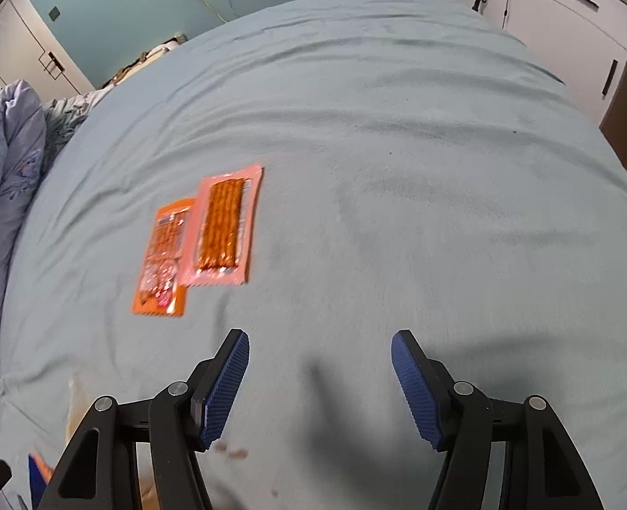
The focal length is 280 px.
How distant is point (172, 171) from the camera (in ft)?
0.947

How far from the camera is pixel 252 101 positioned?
0.305m

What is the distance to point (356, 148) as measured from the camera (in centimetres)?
22.9

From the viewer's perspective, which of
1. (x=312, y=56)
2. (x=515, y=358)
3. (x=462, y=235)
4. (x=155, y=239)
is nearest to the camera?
(x=515, y=358)

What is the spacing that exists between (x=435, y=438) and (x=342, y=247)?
0.145 metres

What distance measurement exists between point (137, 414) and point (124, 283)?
8.77 inches

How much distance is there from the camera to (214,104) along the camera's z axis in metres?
0.332

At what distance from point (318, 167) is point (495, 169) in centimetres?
15.2

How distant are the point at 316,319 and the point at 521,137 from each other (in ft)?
0.814

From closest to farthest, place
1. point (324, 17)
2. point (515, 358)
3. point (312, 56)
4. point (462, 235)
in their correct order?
point (515, 358), point (462, 235), point (312, 56), point (324, 17)

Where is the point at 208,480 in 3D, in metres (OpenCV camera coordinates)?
(-0.079, 0.166, 0.145)

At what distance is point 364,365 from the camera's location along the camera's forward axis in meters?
0.160

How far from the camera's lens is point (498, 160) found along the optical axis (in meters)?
0.190

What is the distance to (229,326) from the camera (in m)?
0.192

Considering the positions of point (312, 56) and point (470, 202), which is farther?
point (312, 56)

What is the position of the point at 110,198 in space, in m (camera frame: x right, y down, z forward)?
(-0.285, -0.079, 0.312)

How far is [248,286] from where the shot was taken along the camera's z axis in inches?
7.95

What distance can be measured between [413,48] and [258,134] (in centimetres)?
24.7

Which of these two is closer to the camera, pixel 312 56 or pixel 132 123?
pixel 312 56

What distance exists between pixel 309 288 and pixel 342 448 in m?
0.109

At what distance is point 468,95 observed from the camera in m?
0.228

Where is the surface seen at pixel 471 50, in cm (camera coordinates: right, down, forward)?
(21.9, -28.7, 26.4)

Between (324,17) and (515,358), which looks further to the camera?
(324,17)
